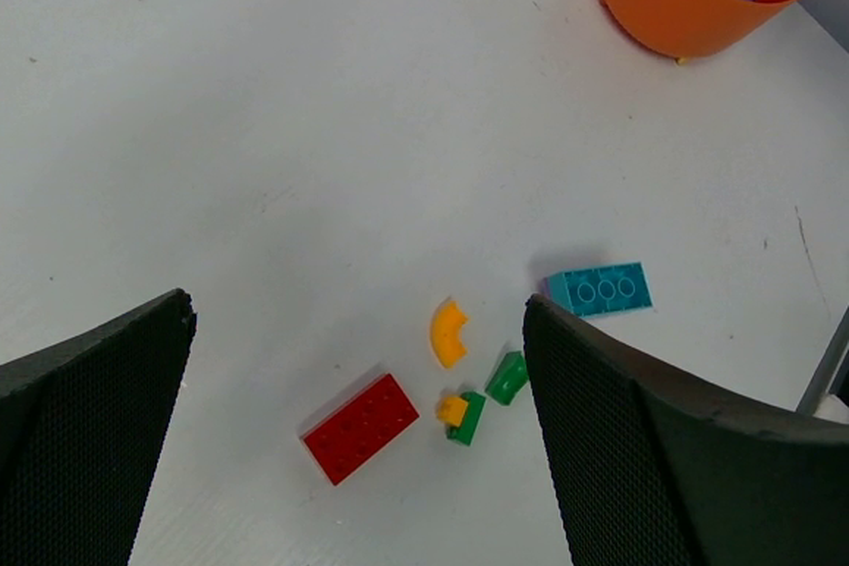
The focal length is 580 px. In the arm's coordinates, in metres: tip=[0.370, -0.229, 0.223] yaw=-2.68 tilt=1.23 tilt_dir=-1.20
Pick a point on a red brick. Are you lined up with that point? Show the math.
Red brick: at (361, 428)
Spot straight below the gripper: (279, 376)
Error right in the picture: about 0.047 m
Error up in the picture: about -0.030 m
Picture right, in the arm's axes = (cos(yaw), sin(yaw)) = (cos(-2.68), sin(-2.68)) = (-0.895, -0.445)
Picture up, in the arm's axes = (-sin(yaw), cos(yaw)) = (0.445, -0.895)
Move = error right * picture right + error up * picture up = 0.047 * (-0.895, -0.445) + (-0.030) * (0.445, -0.895) = (-0.055, 0.006) m
Goal = tip + move = (0.370, -0.229) + (-0.055, 0.006) = (0.315, -0.223) m
Length of the move = sqrt((-0.055)^2 + 0.006^2) = 0.055 m
Lined up (within 0.02 m)? 0.055 >= 0.02, so no
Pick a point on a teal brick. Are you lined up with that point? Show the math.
Teal brick: at (600, 291)
Spot straight below the gripper: (279, 376)
Error right in the picture: about 0.204 m
Error up in the picture: about 0.059 m
Picture right, in the arm's axes = (cos(yaw), sin(yaw)) = (cos(-2.68), sin(-2.68)) = (-0.895, -0.445)
Picture up, in the arm's axes = (-sin(yaw), cos(yaw)) = (0.445, -0.895)
Move = error right * picture right + error up * picture up = 0.204 * (-0.895, -0.445) + 0.059 * (0.445, -0.895) = (-0.156, -0.144) m
Goal = tip + move = (0.370, -0.229) + (-0.156, -0.144) = (0.214, -0.373) m
Length of the move = sqrt((-0.156)^2 + (-0.144)^2) = 0.212 m
Lined up (within 0.02 m)? 0.212 >= 0.02, so no
